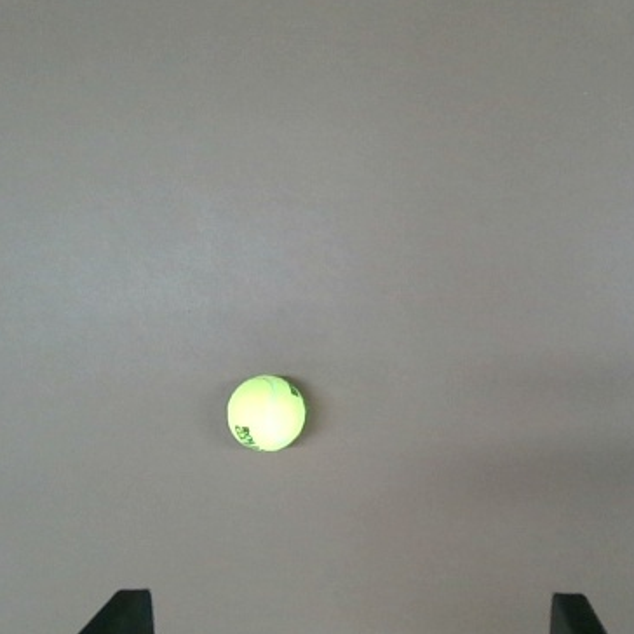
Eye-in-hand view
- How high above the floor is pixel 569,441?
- It's 0.000 m up.
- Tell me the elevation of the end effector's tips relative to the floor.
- I'd estimate 0.475 m.
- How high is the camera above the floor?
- The camera is at 0.632 m.
